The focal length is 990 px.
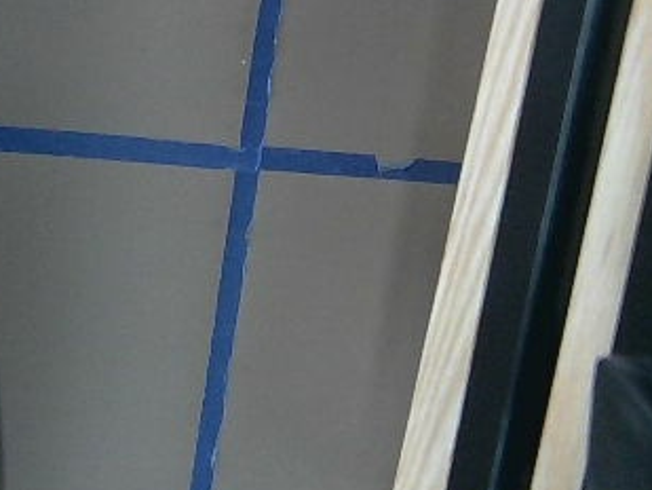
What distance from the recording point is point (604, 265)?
0.612 ft

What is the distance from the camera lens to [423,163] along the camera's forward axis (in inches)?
16.02

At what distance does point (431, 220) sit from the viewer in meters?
0.417

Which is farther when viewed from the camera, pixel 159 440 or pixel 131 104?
pixel 159 440

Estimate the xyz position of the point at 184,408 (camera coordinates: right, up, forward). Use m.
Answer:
(-0.058, -0.067, 0.410)

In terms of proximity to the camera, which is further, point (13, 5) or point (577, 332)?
point (13, 5)

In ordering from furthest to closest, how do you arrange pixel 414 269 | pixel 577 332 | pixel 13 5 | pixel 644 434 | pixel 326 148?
1. pixel 414 269
2. pixel 326 148
3. pixel 13 5
4. pixel 577 332
5. pixel 644 434

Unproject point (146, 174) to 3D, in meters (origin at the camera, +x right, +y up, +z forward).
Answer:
(-0.068, 0.027, 0.372)

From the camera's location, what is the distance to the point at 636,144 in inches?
7.13

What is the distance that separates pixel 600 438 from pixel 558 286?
0.98 inches

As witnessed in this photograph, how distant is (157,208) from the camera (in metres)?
0.378

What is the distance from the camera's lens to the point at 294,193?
394 millimetres

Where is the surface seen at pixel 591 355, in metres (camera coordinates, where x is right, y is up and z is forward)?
(0.048, -0.020, 0.187)

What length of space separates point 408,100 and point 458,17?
38 mm

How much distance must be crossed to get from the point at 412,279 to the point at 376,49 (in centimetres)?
9.9

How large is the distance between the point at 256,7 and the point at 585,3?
24.8cm

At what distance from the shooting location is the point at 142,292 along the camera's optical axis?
15.25 inches

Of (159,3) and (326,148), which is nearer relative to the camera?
(159,3)

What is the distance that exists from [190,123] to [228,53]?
0.030 meters

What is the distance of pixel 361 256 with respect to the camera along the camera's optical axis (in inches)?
16.23

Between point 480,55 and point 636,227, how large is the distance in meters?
0.237

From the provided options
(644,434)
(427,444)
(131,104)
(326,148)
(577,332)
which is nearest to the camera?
(644,434)

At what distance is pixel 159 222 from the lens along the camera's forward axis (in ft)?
1.247
